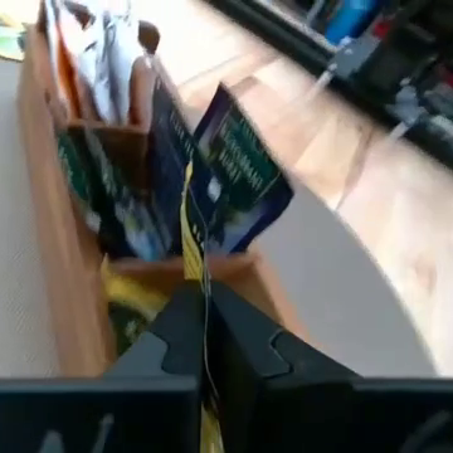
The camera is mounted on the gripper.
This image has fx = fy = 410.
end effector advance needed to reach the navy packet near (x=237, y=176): 70 millimeters.
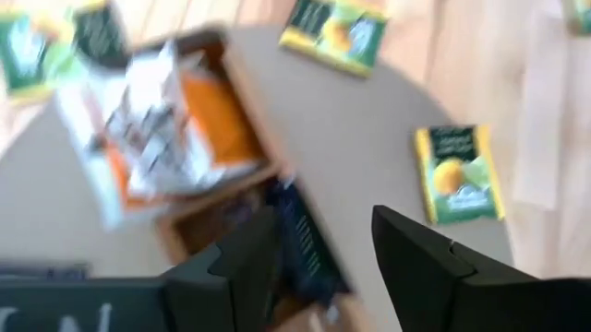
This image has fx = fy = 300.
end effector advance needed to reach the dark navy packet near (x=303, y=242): 19 millimeters.
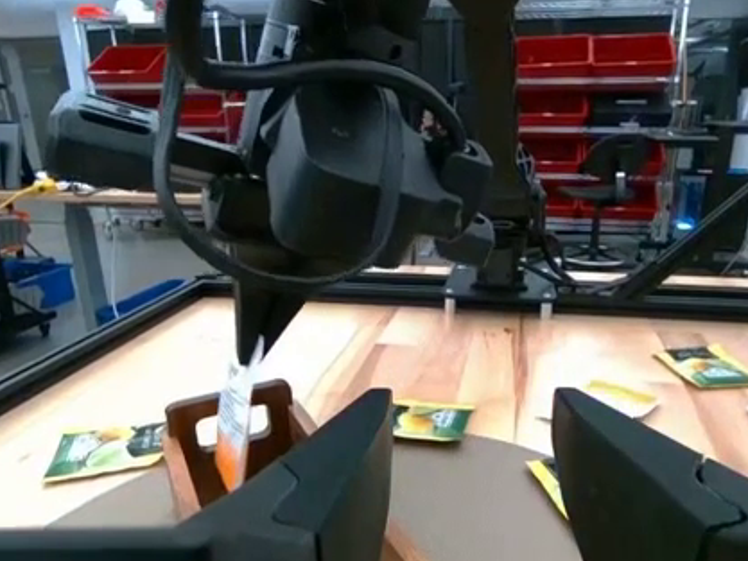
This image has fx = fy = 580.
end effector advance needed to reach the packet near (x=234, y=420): 147 millimeters.
